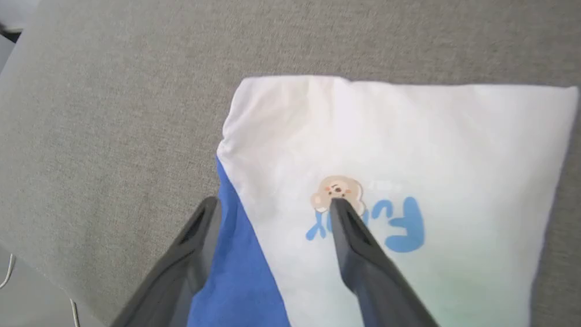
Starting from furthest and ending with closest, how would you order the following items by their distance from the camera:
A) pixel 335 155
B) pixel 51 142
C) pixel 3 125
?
pixel 3 125 > pixel 51 142 > pixel 335 155

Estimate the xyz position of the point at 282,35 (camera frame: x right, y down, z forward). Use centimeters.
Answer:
(-0.6, -8.9, 20.6)

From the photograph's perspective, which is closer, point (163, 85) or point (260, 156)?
point (260, 156)

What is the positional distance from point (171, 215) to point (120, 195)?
6.3 centimetres

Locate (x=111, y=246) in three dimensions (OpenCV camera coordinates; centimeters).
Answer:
(-14.5, 6.7, 21.6)

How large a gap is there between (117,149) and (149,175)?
0.06 metres

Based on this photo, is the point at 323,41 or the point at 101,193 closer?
the point at 323,41

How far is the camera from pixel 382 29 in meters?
0.18

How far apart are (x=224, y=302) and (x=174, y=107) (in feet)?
0.50

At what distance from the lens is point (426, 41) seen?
0.17 meters

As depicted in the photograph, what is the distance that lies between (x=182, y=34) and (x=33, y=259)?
10.80 inches

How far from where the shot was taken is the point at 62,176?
27.7 centimetres

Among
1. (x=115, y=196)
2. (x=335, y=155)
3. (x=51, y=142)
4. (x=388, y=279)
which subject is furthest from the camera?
(x=51, y=142)

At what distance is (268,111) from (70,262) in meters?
0.23

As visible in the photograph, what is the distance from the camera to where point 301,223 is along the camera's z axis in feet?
0.51

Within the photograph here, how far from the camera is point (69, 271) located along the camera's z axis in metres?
0.24

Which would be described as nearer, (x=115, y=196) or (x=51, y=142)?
(x=115, y=196)

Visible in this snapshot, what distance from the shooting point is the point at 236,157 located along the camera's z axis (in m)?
0.18

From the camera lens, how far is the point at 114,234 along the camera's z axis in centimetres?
21.7

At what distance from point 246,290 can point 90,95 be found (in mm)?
275

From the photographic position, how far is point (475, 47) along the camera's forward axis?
15.5 cm

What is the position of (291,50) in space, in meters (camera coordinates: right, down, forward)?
(0.000, -0.075, 0.199)

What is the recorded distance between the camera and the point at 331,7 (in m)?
0.20
